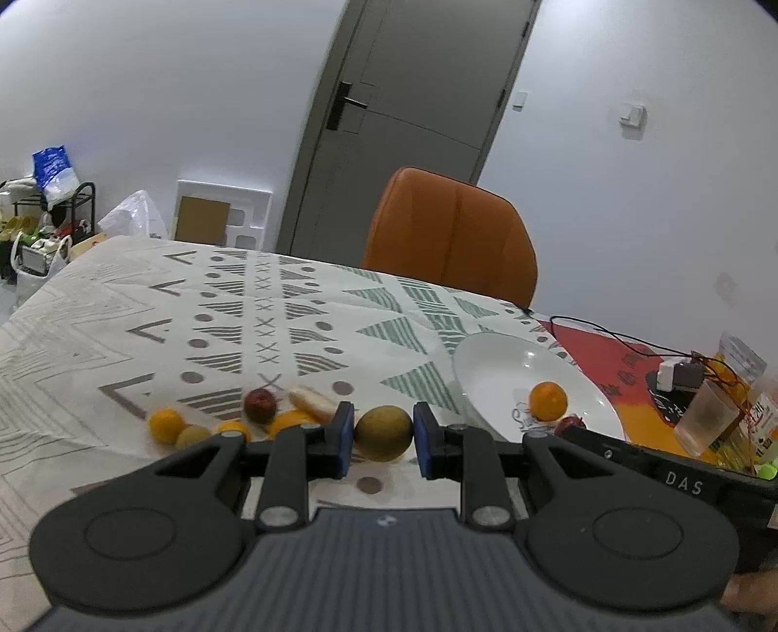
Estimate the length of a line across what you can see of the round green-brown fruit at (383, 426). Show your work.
True span ≈ 2.2 cm
Endpoints: (383, 405), (383, 462)
Apparent span = 462 - 405 = 57 px
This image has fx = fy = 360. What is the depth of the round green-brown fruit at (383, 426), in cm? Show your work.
Distance from the camera = focal length · true span / apparent span = 360 · 2.2 / 57 = 13.9 cm
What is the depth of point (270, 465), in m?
0.077
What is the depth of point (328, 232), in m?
1.696
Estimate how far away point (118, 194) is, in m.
1.297
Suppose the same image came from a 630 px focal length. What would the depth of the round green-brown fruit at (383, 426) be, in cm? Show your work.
Distance from the camera = focal length · true span / apparent span = 630 · 2.2 / 57 = 24.3 cm
